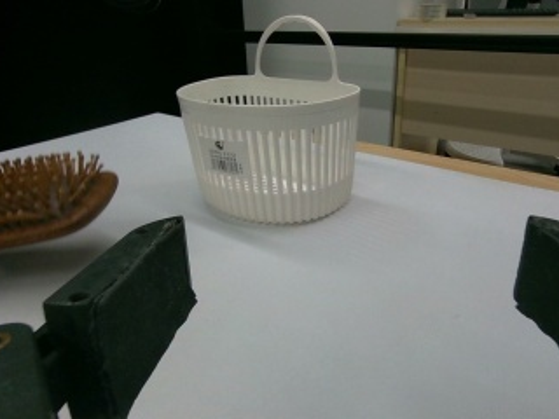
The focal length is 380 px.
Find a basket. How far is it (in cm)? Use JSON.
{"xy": [269, 157], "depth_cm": 28.6}
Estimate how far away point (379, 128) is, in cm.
155.6
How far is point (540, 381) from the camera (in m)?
0.182
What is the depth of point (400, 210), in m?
0.341
